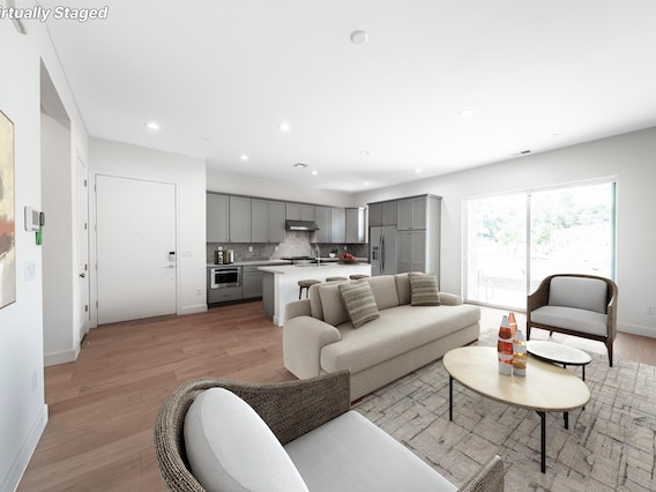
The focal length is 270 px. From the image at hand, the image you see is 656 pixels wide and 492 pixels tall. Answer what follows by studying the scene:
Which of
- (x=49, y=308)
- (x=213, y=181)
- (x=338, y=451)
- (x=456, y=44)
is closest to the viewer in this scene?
(x=338, y=451)

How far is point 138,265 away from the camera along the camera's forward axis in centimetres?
459

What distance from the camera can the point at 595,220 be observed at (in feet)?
13.2

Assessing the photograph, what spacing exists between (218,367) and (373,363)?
1650 mm

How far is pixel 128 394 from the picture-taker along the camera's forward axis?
2461 mm

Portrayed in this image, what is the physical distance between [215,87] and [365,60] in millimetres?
1525

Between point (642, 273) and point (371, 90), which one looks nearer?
point (371, 90)

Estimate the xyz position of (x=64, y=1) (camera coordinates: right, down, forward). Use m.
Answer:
(-1.77, -1.65, 1.95)

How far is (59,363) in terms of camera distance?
304cm

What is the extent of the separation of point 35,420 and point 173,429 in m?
1.98

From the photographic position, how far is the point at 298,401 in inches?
50.2

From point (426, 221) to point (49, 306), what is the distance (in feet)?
19.2

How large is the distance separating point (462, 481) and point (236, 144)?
15.3 feet

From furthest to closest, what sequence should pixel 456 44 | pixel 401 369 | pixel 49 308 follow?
pixel 49 308 → pixel 401 369 → pixel 456 44

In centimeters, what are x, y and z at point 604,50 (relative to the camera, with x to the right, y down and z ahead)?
(221, -156, 204)

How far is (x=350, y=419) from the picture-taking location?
1.34 meters

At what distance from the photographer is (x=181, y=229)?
495 cm

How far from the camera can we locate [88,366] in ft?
9.76

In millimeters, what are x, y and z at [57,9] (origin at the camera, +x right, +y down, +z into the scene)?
(-1858, -1633, 1994)

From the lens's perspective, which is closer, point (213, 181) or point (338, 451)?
point (338, 451)

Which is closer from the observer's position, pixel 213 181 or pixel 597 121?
pixel 597 121

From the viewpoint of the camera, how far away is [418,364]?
8.69 ft

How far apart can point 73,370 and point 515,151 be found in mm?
6530
